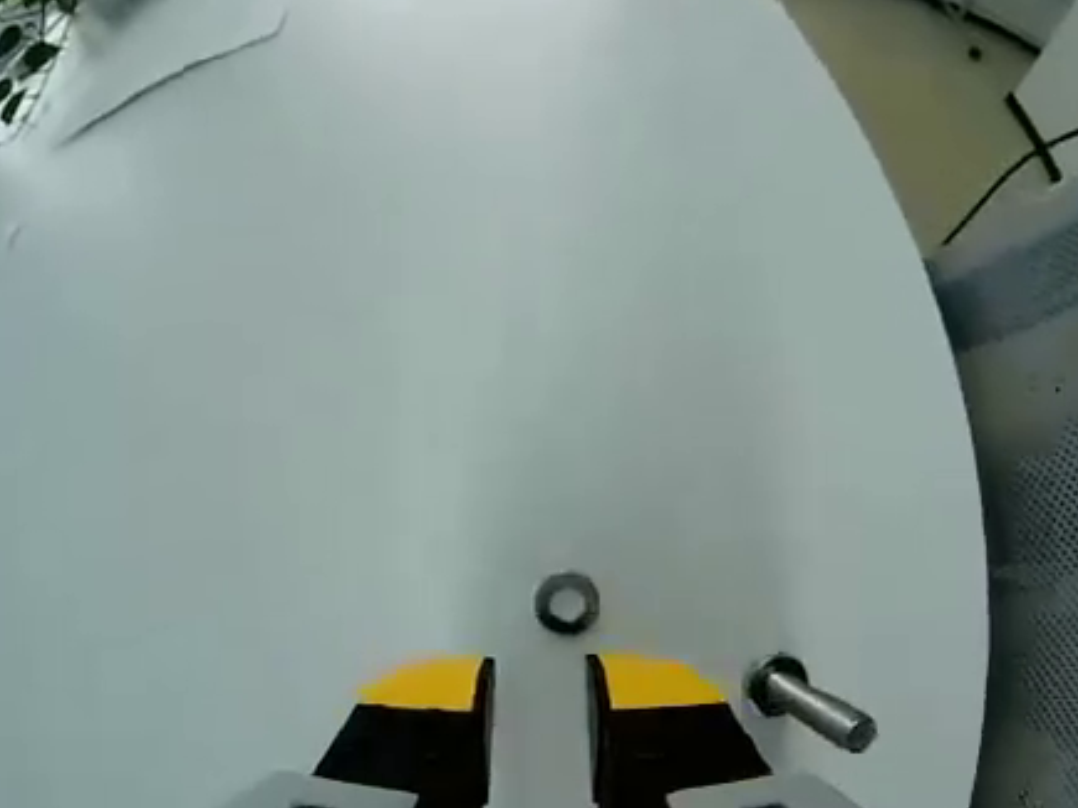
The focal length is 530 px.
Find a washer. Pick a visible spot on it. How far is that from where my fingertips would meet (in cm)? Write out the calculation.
Where the fingertips would meet: pixel (519, 624), depth: about 12.4 cm
Washer: pixel (563, 603), depth: about 15.1 cm
Ahead = object depth - fingertip depth = 15.1 - 12.4 = 2.7 cm
Right of the fingertips: about 1.3 cm
Down from the fingertips: about 0.4 cm
Distance = sqrt(ahead^2 + right^2 + down^2) = sqrt(2.7^2 + 1.3^2 + 0.4^2) = 3.0 cm
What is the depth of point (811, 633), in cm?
14.1
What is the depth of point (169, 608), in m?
0.159
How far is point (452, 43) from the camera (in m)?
0.219
